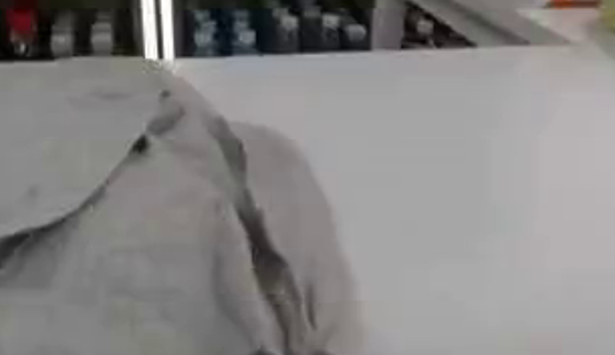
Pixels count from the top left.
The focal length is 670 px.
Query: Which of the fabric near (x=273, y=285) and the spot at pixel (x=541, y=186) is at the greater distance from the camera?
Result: The spot at pixel (x=541, y=186).
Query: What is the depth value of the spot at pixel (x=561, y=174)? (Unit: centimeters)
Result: About 37.0 cm.
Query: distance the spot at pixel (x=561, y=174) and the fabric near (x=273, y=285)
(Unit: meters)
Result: About 0.193 m.
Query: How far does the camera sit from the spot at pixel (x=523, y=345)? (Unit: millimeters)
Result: About 245 mm.
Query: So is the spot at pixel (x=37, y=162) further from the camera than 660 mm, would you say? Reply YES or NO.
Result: NO.
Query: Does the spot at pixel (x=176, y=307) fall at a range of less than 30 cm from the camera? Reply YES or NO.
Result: YES.
